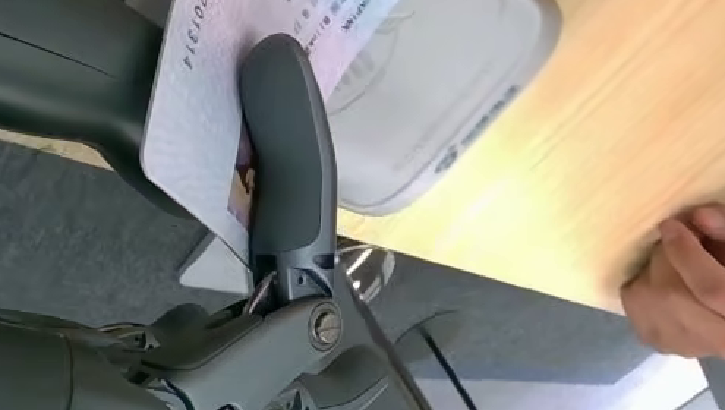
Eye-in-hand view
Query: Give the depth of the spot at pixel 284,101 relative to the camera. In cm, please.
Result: 12.9 cm.
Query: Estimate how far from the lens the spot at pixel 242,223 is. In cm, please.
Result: 13.0 cm.
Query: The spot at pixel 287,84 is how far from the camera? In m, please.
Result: 0.128 m.
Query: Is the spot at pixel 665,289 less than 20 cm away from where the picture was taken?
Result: No.
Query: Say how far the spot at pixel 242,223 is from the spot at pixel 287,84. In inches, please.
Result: 1.2 in.
